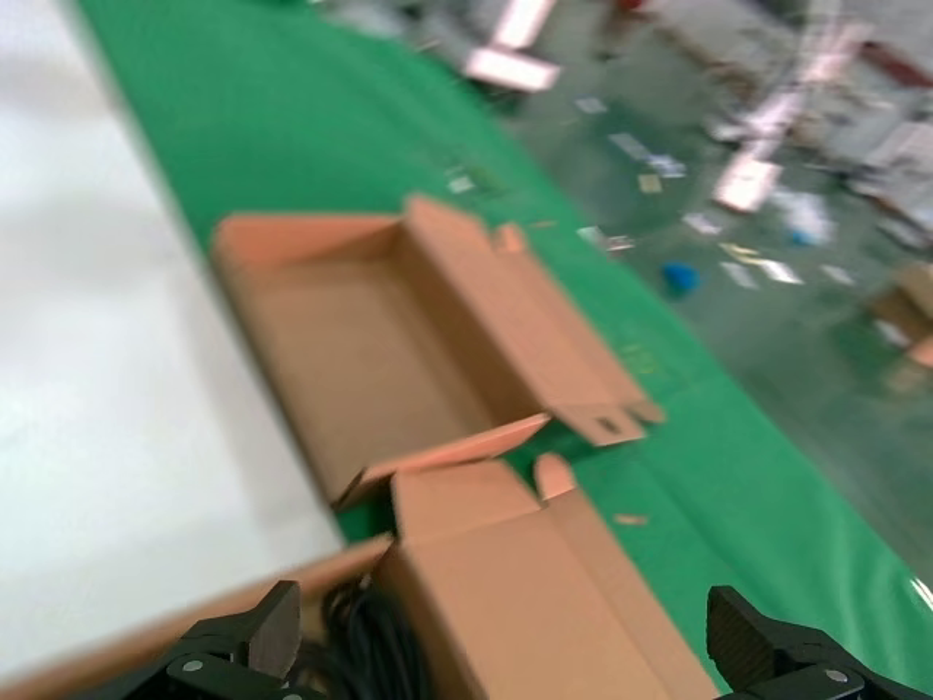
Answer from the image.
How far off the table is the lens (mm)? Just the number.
333
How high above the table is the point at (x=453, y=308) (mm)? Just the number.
31
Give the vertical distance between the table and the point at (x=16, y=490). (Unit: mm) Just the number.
0
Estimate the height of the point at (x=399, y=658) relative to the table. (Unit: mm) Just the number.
33
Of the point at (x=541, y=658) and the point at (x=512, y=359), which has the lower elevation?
point at (x=541, y=658)
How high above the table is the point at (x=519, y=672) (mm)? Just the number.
38
